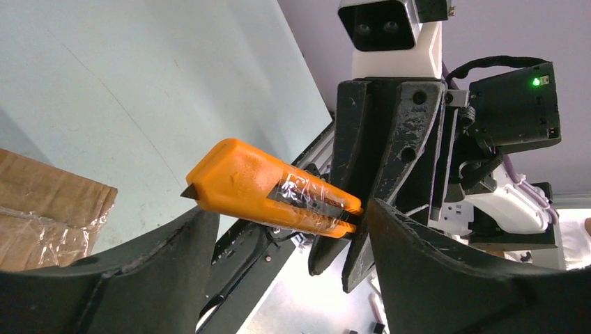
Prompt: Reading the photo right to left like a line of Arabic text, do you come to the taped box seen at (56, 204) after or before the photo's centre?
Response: after

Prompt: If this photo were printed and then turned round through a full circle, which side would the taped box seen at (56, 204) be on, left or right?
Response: left

